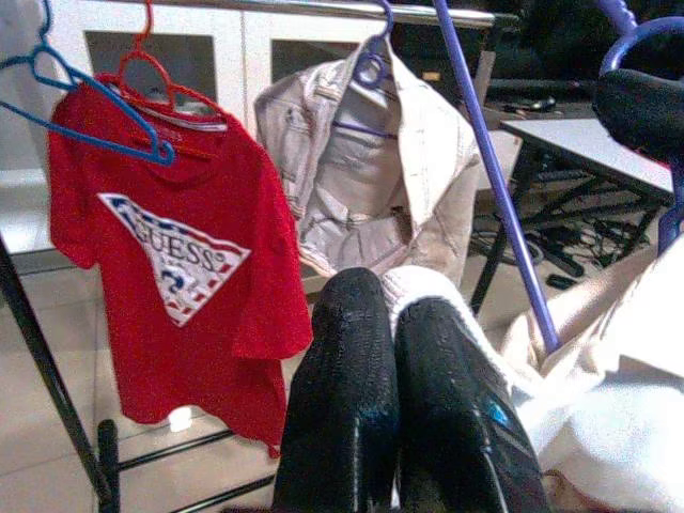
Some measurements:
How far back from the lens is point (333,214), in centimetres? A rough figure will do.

72 cm

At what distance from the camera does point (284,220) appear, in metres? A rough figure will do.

0.49 m

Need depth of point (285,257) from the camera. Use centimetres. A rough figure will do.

51 cm

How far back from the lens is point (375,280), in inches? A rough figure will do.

3 in

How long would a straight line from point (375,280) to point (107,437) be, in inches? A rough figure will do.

41 in

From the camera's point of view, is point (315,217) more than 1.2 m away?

no

